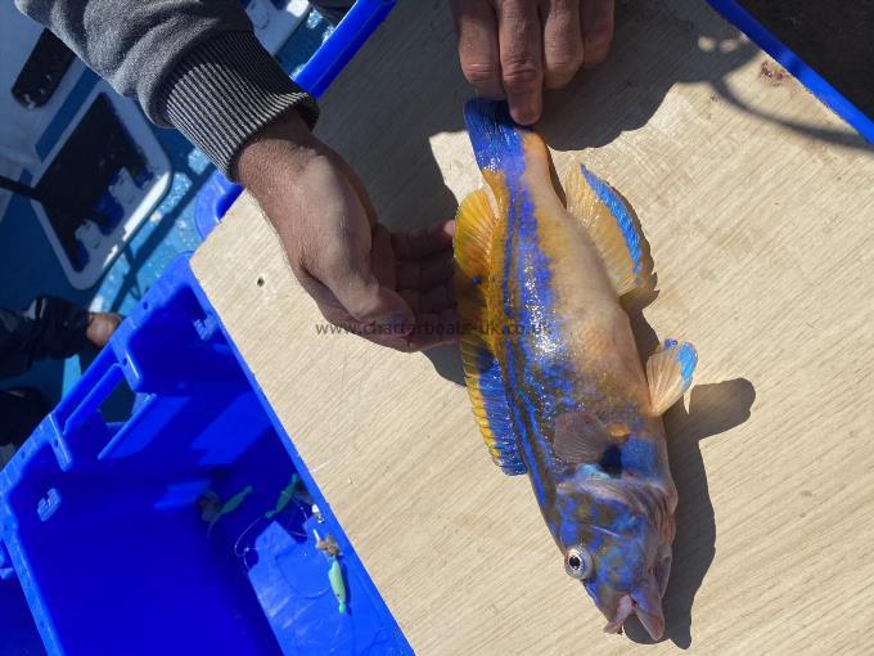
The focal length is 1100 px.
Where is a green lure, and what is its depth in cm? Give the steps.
Pixel: (337, 584)
Edge pixels: (332, 558), (343, 612)
Apparent size = sqrt((343 - 332)^2 + (612 - 558)^2) = 55 px
Physical size: about 4.3 cm
Distance = focal length * physical size / apparent size = 1100 * 4.3 / 55 = 86.0 cm
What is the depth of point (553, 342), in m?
0.54
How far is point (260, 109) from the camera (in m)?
0.58
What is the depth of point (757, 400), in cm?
52.0
